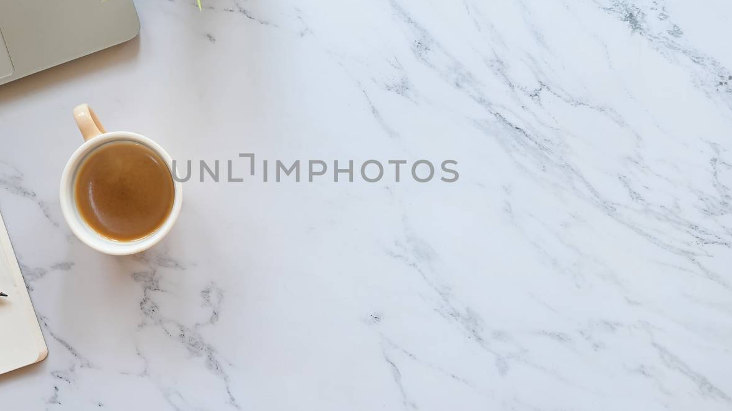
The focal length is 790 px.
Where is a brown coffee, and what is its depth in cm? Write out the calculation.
Position in the image: (124, 191)
Edge pixels: (84, 160), (164, 222)
Size in the image = sqrt((164 - 84)^2 + (222 - 160)^2) = 101 px
Physical size: about 5.9 cm
Distance = focal length * physical size / size in the image = 790 * 5.9 / 101 = 46.1 cm
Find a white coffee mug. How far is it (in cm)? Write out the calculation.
Position in the image: (68, 186)
Edge pixels: (82, 104), (132, 253)
Size in the image = sqrt((132 - 82)^2 + (253 - 104)^2) = 157 px
Physical size: about 8.8 cm
Distance = focal length * physical size / size in the image = 790 * 8.8 / 157 = 44.3 cm
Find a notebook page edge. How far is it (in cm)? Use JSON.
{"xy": [4, 242], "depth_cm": 48.0}
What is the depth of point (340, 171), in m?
0.486
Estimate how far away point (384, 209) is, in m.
0.486
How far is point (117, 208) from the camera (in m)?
0.467
